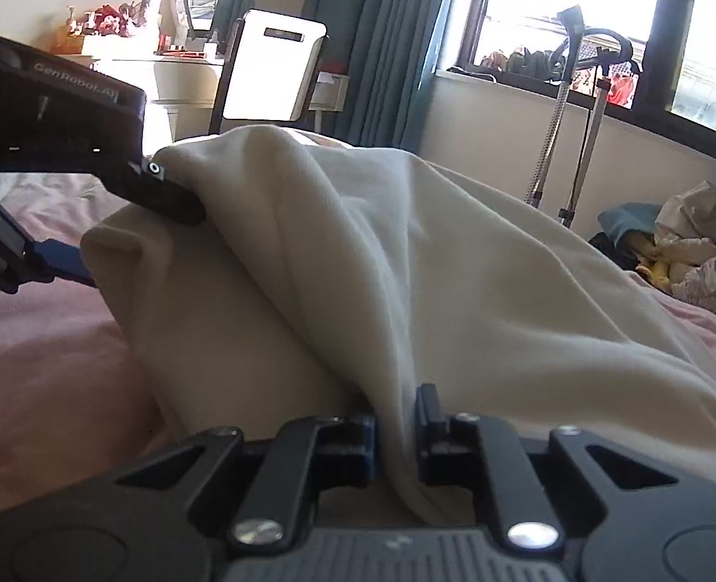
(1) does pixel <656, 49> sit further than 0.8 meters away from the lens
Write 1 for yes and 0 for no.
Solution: 1
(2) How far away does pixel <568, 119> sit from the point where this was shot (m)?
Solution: 1.46 meters.
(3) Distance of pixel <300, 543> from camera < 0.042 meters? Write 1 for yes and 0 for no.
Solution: 0
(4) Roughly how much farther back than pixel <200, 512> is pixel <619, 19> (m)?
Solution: 1.33 meters.
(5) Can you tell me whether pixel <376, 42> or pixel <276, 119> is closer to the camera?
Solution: Pixel <276, 119>.
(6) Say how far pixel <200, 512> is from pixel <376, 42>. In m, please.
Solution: 1.96 meters.
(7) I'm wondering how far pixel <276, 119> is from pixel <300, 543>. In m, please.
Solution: 1.52 meters.
